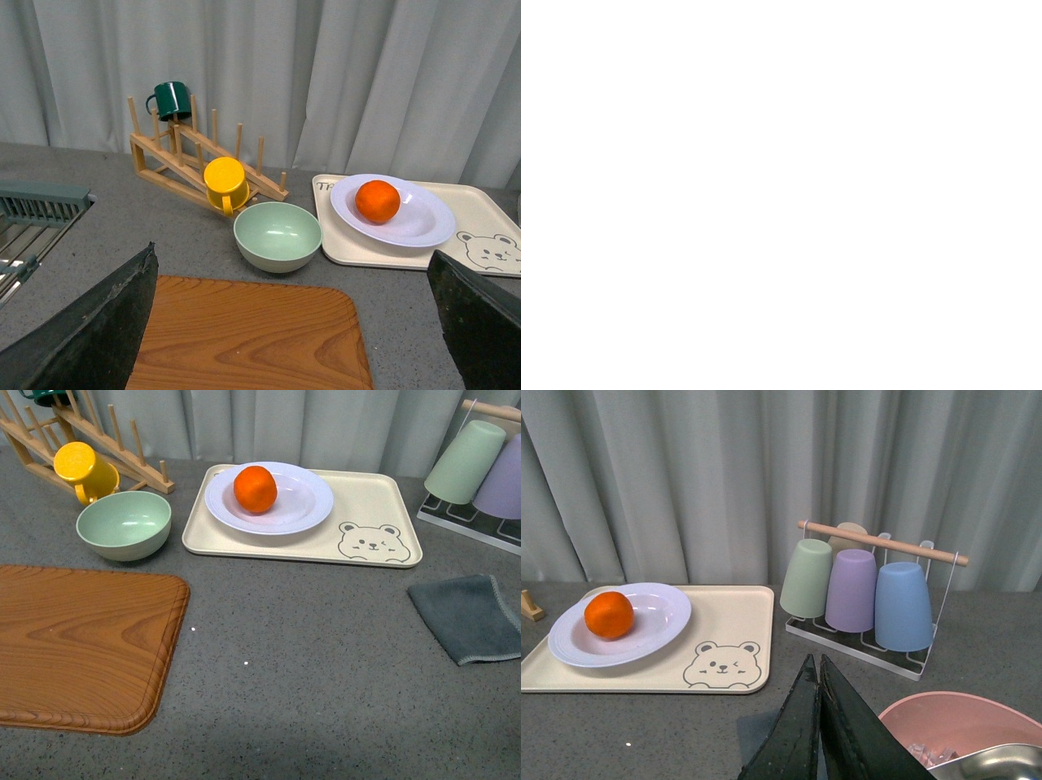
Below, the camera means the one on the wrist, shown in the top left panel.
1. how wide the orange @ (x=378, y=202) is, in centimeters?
7.9 cm
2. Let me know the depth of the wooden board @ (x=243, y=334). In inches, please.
15.5 in
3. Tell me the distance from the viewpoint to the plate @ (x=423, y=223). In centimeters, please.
61.9 cm
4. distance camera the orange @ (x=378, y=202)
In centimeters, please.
56.7 cm
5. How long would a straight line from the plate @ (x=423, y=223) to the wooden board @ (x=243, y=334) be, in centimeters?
41.9 cm
